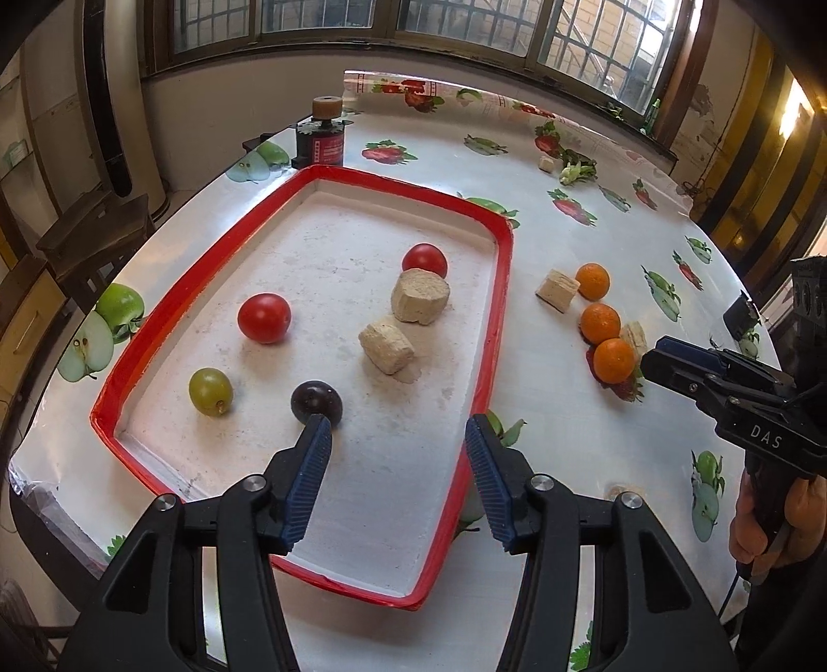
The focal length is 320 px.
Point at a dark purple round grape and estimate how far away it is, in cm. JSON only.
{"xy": [311, 397], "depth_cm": 15.3}
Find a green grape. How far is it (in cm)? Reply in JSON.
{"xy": [211, 391], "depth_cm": 14.7}
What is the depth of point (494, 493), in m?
0.079
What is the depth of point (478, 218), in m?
0.277
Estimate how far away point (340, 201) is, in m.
0.293
